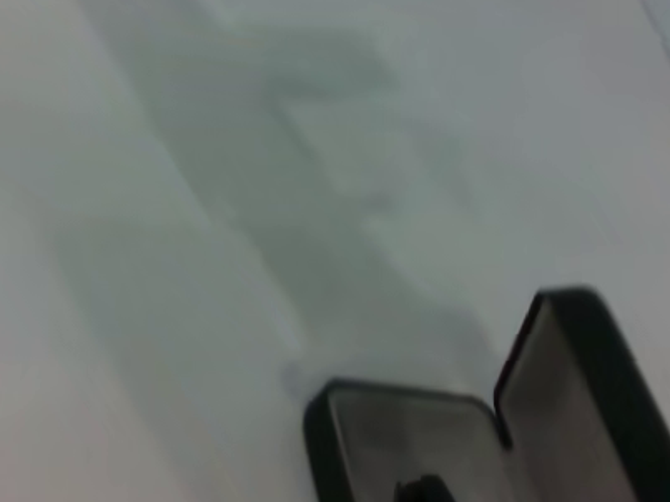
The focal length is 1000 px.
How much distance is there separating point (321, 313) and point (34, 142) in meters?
0.11

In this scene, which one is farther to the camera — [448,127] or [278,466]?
[448,127]

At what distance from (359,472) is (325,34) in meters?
0.21

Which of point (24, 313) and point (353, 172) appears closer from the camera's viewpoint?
point (24, 313)

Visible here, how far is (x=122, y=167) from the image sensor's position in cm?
32.4

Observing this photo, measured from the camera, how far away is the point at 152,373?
285 millimetres

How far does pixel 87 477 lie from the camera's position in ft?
0.84

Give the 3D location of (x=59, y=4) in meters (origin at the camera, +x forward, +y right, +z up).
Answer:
(0.355, -0.099, 0.088)

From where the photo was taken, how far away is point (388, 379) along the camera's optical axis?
32.7cm

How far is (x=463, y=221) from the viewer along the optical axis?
39.8 centimetres

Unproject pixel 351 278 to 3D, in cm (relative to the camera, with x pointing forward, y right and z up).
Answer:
(34.9, 0.6, -1.0)

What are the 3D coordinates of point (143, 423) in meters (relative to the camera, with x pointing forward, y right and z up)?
(0.275, -0.052, -0.047)

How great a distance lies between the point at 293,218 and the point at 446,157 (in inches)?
3.66

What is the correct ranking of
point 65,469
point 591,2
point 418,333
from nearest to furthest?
1. point 65,469
2. point 418,333
3. point 591,2

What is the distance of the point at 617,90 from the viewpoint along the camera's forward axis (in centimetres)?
52.9

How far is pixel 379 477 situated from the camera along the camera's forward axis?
0.916ft

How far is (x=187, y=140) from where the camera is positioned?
1.136 feet

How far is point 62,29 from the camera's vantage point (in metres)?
0.35

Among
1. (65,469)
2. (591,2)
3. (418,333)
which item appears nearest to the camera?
(65,469)

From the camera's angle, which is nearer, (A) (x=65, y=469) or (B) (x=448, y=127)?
(A) (x=65, y=469)

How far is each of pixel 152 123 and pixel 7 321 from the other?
0.327 feet

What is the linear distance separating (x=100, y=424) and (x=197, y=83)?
0.483 ft

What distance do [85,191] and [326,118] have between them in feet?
0.38
